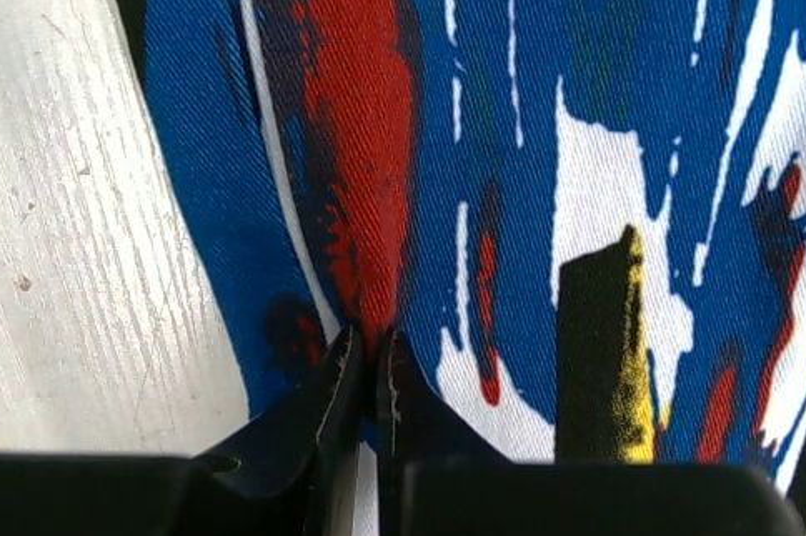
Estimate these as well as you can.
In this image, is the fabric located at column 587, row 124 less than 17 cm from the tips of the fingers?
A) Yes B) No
A)
